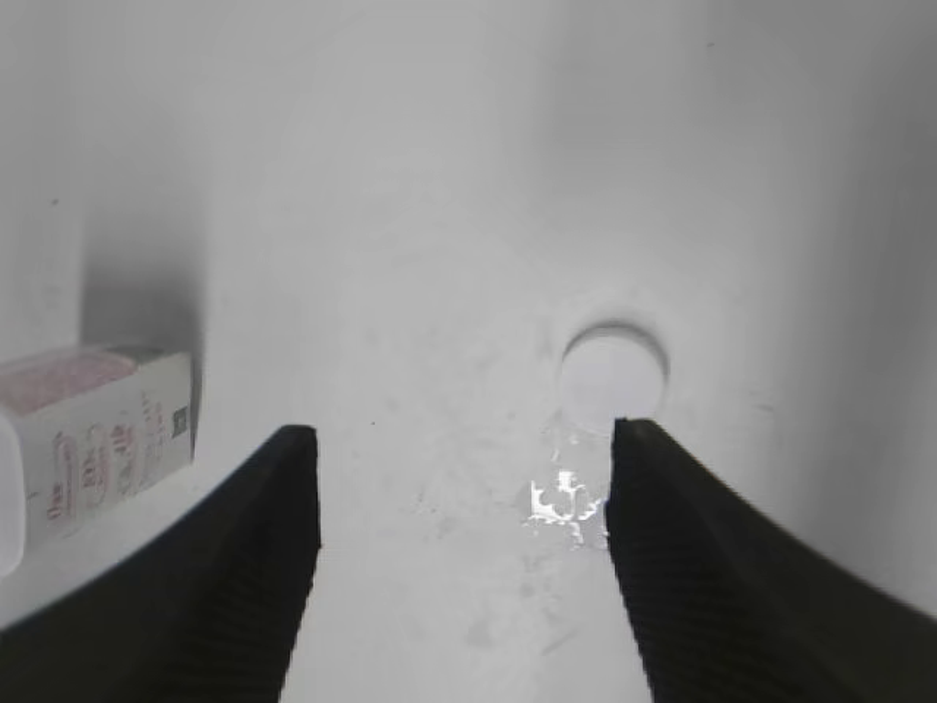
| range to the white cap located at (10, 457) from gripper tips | 6.8 inches |
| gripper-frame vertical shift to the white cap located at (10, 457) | down 2.2 inches |
